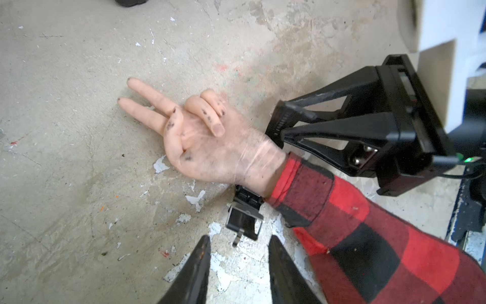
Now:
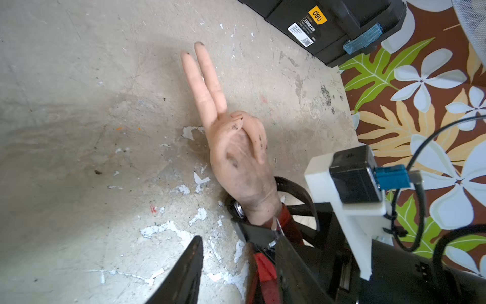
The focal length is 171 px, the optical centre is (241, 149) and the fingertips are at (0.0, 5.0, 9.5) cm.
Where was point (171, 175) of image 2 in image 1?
[165, 214]
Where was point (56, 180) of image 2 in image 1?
[80, 279]
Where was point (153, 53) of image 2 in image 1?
[93, 126]
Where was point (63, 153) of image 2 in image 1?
[74, 256]
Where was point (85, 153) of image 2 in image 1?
[89, 245]
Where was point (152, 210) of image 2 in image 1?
[164, 255]
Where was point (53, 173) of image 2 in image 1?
[75, 275]
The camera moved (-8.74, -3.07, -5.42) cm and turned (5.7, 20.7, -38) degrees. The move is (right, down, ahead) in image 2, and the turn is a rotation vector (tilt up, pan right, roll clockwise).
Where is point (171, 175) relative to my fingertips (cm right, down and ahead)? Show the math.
In image 1: (165, 214)
Lens distortion: small
Corrected for the turn = (165, 214) rotated by (-5.7, -20.7, 38) degrees = (27, 149)
Parallax in x = 27 - 171 = -144 px
Pixels from centre = 27 - 241 = -214 px
Depth = (focal length × move right - pixels from centre × move ahead) / parallax = (171 × (-8.74) - (-214) × (-5.42)) / (-144) = (-1494.54 - 1159.88) / (-144) = -2654.42 / (-144) = 18.4 cm
Right of the camera ≈ -7.5 cm
Down from the camera ≈ 2.6 cm
From the fingertips = (right, down, depth) - fingertips = (-7.5, 2.6, 18.4) - (0.0, 5.0, 9.5) = (-7.5, -2.4, 8.9) cm
Between the fingers? no
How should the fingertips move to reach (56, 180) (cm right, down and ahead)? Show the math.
In image 1: (80, 279)
Lens distortion: small
Corrected for the turn = (80, 279) rotated by (-5.7, -20.7, 38) degrees = (-269, 146)
Parallax in x = -269 - 56 = -325 px
Pixels from centre = -269 - 241 = -510 px
Depth = (focal length × move right - pixels from centre × move ahead) / parallax = (171 × (-8.74) - (-510) × (-5.42)) / (-325) = (-1494.54 - 2764.2) / (-325) = -4258.74 / (-325) = 13.1 cm
Right of the camera ≈ -14.3 cm
Down from the camera ≈ 2.2 cm
From the fingertips = (right, down, depth) - fingertips = (-14.3, 2.2, 13.1) - (0.0, 5.0, 9.5) = (-14.3, -2.8, 3.6) cm
Between the fingers? no
